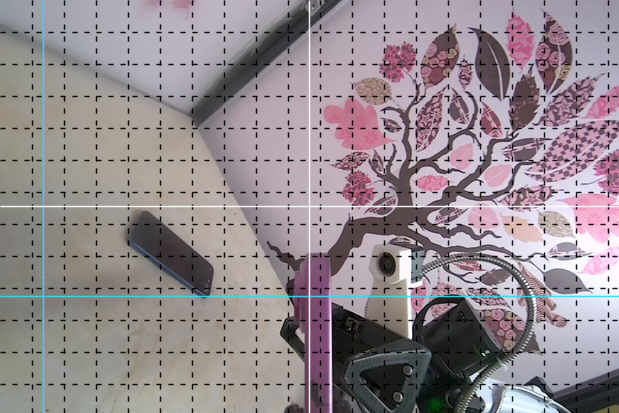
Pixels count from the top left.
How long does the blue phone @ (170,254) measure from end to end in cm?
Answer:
roughly 14.9 cm
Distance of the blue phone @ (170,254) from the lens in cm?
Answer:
roughly 46.7 cm
